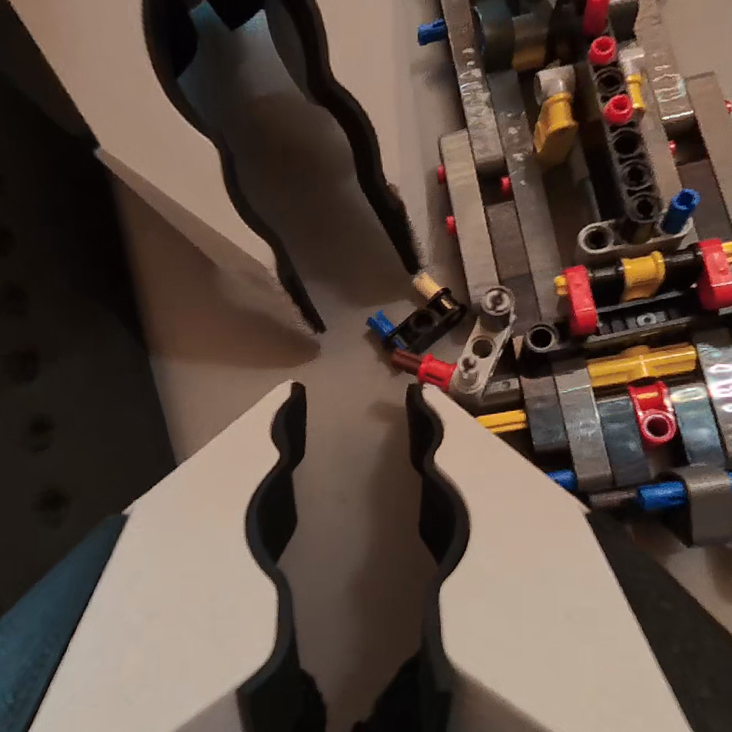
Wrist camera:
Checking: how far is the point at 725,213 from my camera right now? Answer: About 15.7 cm.
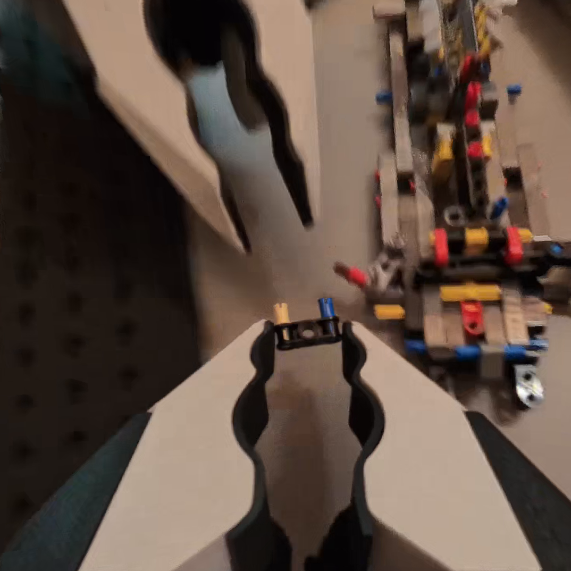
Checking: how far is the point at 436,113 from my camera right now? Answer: About 21.8 cm.
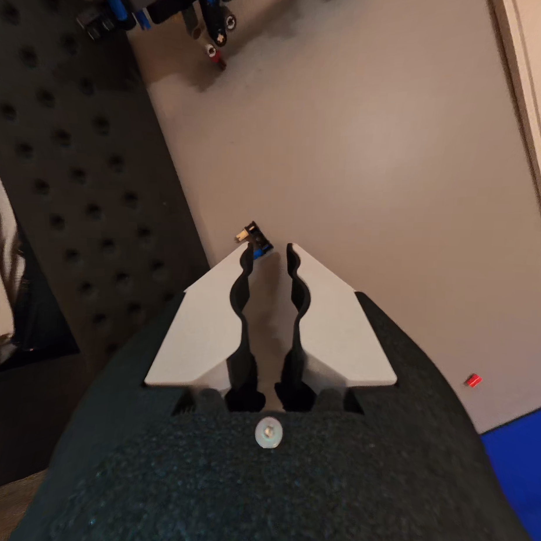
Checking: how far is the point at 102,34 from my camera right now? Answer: About 11.0 cm.
